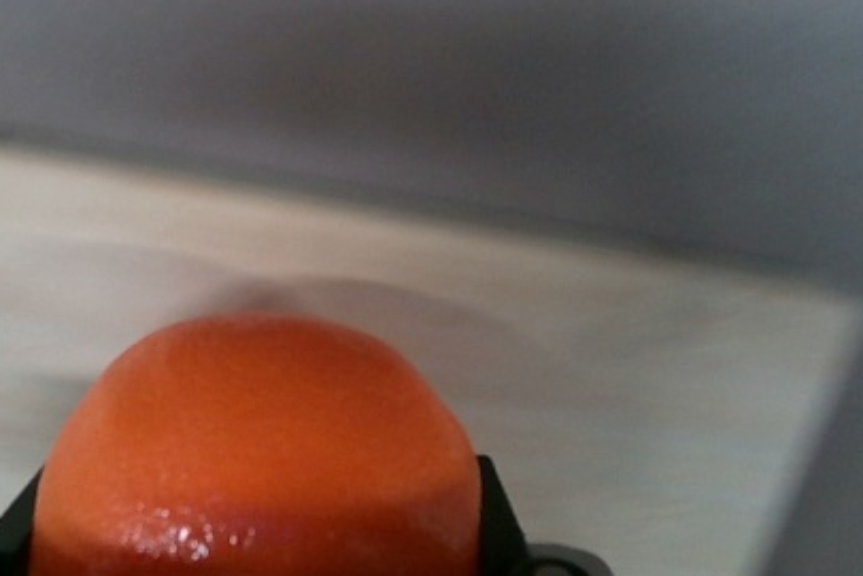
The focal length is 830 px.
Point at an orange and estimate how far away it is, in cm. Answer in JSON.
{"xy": [262, 492], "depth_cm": 10.8}
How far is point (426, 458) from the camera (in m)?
0.117
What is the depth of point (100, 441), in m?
0.117
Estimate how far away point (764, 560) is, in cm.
21.0
